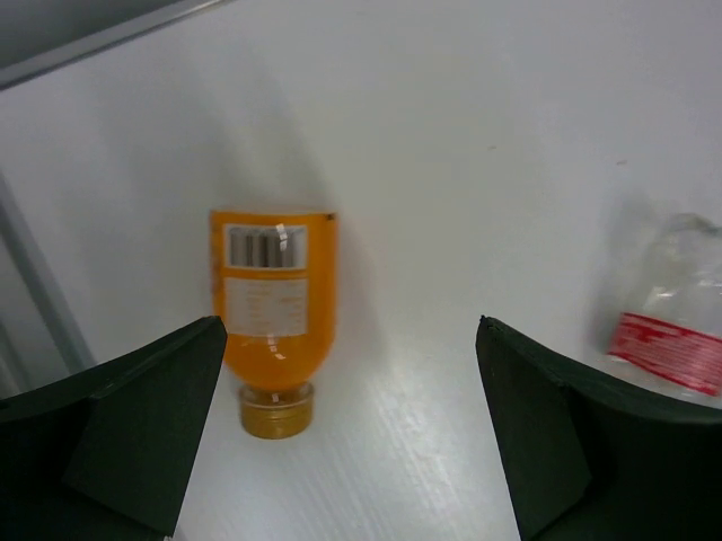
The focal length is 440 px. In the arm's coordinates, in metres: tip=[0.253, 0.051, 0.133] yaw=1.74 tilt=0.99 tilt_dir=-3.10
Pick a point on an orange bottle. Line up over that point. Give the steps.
Orange bottle: pixel (274, 259)
Spot straight below the gripper: (323, 324)
Gap right in the picture ≈ -0.023 m
Gap up in the picture ≈ 0.029 m
Picture right, in the arm's axes = (cos(yaw), sin(yaw)) = (cos(1.74), sin(1.74)) = (-0.168, 0.986)
Picture up, in the arm's axes = (-sin(yaw), cos(yaw)) = (-0.986, -0.168)
Move = gap right · picture right + gap up · picture up = -0.023 · (-0.168, 0.986) + 0.029 · (-0.986, -0.168) = (-0.025, -0.028) m
Goal = tip + move = (0.253, 0.051) + (-0.025, -0.028) = (0.228, 0.023) m
Distance to move = √((-0.025)² + (-0.028)²) = 0.038 m
Already lined up (within 0.02 m)? 0.038 ≥ 0.02, so no
